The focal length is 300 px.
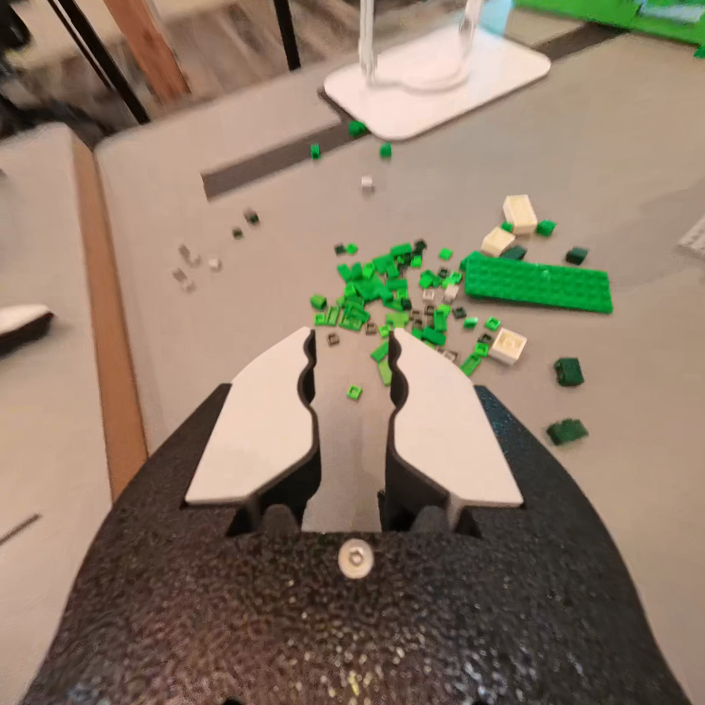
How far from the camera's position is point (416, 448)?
0.074 metres

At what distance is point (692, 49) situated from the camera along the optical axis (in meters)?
0.324

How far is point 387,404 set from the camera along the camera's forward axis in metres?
0.187

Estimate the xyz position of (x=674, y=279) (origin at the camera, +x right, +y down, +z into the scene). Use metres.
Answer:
(0.224, -0.051, 0.205)

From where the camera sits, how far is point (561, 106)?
30.4 centimetres

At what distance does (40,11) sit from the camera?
2.148 meters

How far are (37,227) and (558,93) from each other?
0.521 meters

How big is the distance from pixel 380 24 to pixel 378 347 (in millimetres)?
2902

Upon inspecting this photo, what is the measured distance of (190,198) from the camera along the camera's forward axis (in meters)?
0.299

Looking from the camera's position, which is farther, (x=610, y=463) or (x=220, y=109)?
(x=220, y=109)

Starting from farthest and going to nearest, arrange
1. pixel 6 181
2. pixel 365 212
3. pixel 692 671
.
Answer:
pixel 6 181 > pixel 365 212 > pixel 692 671

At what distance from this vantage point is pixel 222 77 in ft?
6.220

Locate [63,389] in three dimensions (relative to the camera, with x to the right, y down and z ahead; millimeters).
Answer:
(-175, 22, 179)

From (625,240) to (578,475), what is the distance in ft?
0.606

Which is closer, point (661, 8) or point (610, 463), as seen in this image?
point (610, 463)

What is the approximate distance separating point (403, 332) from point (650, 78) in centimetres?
44.3

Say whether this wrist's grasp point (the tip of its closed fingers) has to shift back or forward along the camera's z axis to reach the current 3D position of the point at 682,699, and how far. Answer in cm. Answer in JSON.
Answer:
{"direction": "back", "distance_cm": 10.4}

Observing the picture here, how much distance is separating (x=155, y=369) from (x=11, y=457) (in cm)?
8.2

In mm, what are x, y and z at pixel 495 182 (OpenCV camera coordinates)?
(128, -152, 265)

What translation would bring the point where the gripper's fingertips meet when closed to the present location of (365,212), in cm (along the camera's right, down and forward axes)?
(1.1, -11.7, 12.1)

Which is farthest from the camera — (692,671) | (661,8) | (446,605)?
(661,8)

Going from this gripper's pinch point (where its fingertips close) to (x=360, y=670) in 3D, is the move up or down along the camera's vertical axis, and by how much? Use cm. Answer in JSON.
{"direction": "down", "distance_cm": 5.1}

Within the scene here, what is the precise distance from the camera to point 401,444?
7.4 cm

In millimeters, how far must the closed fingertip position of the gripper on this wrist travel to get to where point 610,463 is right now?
157

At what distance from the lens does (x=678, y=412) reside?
168 millimetres

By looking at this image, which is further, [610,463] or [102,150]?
[102,150]

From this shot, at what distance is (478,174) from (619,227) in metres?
0.120
